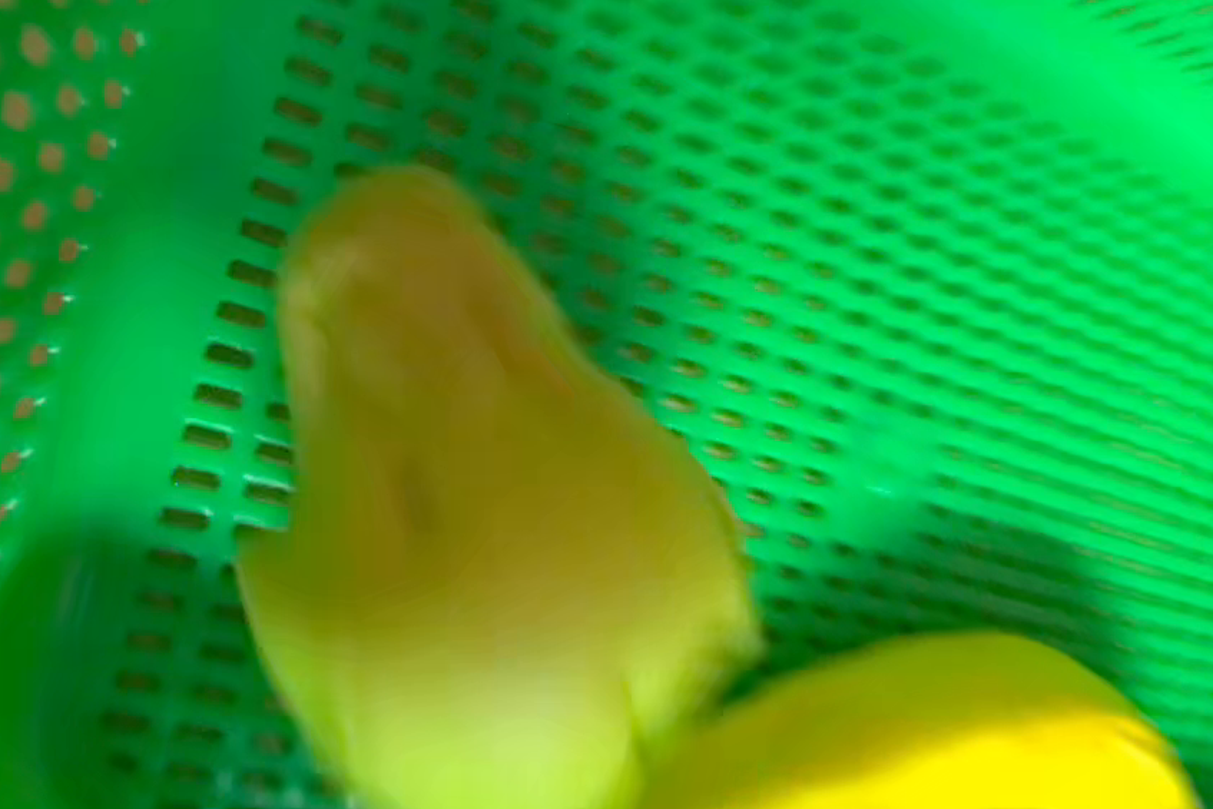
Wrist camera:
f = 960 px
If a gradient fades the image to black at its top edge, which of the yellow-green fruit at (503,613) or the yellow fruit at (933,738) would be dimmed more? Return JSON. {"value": "the yellow-green fruit"}
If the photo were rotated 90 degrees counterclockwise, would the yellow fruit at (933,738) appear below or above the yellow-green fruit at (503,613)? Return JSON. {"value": "above"}
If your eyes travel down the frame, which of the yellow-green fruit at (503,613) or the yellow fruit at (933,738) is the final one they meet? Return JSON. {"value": "the yellow fruit"}
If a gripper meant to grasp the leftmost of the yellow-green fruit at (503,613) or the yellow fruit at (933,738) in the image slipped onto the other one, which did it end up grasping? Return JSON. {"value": "the yellow fruit"}
